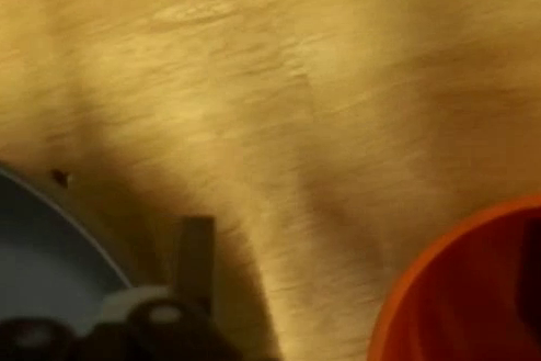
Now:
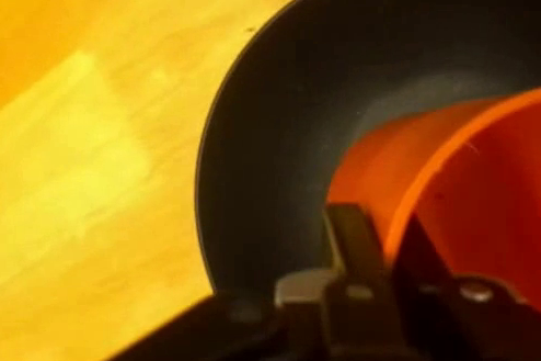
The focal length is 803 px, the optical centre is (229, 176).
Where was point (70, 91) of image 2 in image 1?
out of view
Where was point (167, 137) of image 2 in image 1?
out of view
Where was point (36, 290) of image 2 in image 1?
out of view
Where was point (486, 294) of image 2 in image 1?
on the gripper
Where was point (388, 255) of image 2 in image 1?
on the gripper
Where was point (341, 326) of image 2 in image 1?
on the gripper
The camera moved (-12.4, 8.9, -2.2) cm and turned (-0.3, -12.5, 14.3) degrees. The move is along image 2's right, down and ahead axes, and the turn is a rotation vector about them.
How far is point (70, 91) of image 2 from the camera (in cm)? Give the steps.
In image 1: out of view, so can't triangulate
Depth by eye ≈ 40.3 cm
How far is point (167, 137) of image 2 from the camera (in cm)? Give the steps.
In image 1: out of view, so can't triangulate
Depth by eye ≈ 38.3 cm
